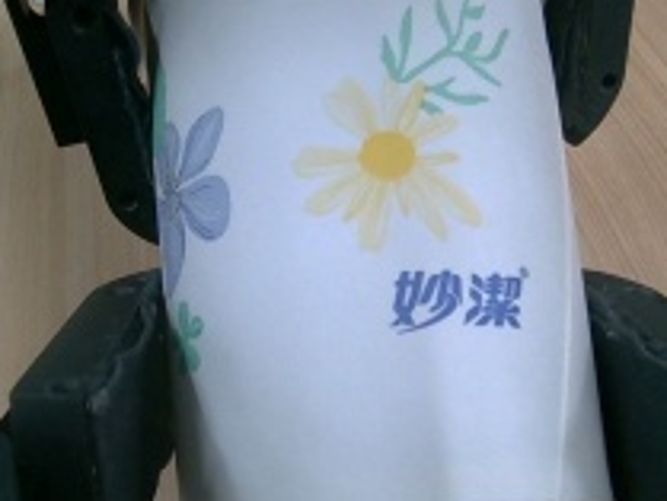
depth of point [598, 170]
I'd say 0.268 m.
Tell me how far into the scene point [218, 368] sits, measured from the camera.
The camera is 0.073 m from point [218, 368].
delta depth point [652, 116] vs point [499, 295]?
That's about 0.213 m.
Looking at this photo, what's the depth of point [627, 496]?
Estimated at 0.079 m.
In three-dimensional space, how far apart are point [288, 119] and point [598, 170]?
Straight line: 0.222 m.
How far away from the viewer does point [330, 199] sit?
0.071 m.
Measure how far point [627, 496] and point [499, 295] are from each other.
Roughly 0.030 m.
